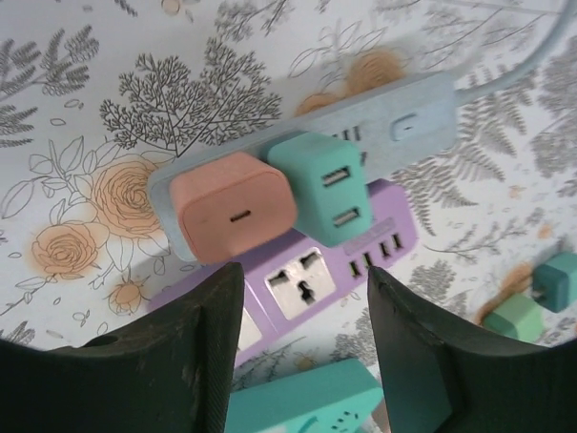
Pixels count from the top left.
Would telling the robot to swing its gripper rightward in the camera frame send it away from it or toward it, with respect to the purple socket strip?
Toward it.
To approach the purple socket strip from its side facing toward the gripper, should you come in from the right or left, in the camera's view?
Left.
